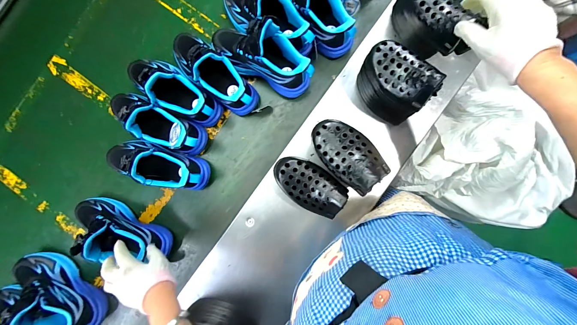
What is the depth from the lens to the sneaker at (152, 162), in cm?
53.8
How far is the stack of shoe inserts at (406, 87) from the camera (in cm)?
48.2
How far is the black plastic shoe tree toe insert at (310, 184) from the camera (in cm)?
46.7
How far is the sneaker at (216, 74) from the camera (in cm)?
53.6
